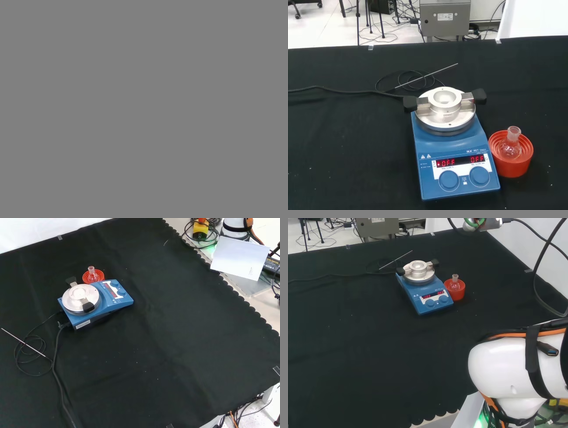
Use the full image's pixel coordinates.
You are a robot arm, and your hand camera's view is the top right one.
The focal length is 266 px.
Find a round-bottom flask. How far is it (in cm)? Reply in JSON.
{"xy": [510, 146], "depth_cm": 57.4}
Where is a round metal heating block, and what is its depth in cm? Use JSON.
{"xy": [445, 109], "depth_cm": 58.3}
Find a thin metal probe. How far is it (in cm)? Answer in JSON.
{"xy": [439, 71], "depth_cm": 89.9}
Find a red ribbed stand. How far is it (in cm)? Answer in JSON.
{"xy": [510, 168], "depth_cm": 56.1}
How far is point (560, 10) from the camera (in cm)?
140.5
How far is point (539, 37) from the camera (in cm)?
107.4
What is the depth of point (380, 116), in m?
0.73
